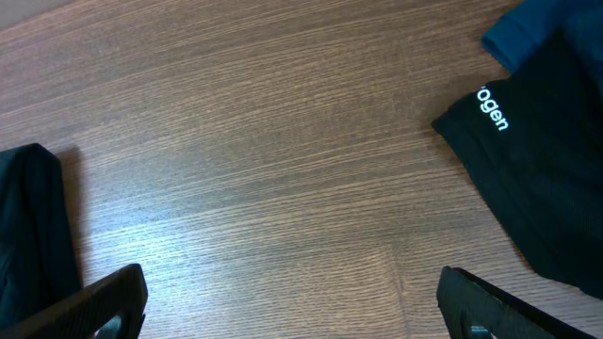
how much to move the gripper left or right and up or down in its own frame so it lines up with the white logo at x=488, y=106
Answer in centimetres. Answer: 11.5 centimetres right, 2.9 centimetres up
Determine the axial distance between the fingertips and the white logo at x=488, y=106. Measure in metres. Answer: Roughly 0.113 metres
